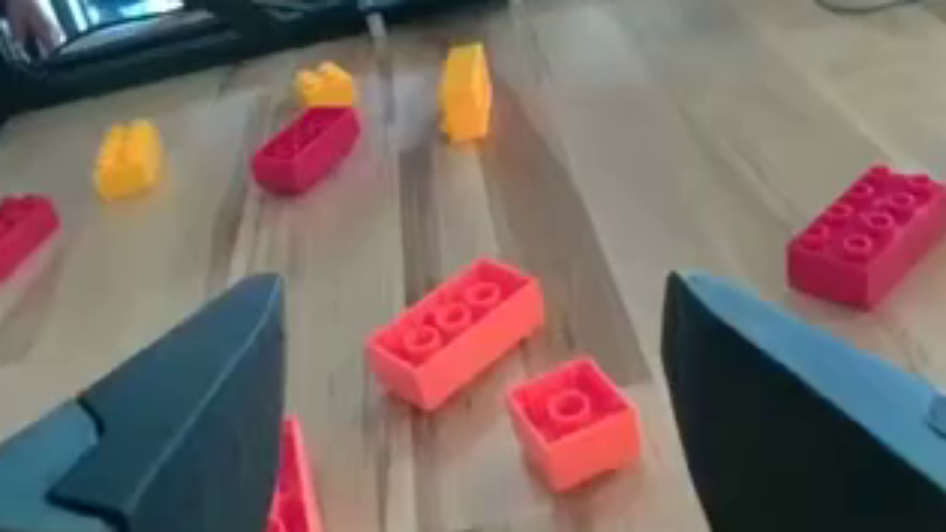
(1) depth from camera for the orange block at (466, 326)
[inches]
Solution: About 14.2 inches.
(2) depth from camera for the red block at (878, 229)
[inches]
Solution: About 14.0 inches.
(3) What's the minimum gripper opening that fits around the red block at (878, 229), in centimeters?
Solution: I'd put it at 3.5 centimeters.
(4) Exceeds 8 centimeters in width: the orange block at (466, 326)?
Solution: No.
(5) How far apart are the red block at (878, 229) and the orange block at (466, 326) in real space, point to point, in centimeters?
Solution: Looks like 15.5 centimeters.
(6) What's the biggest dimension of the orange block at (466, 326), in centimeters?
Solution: 6.9 centimeters or so.
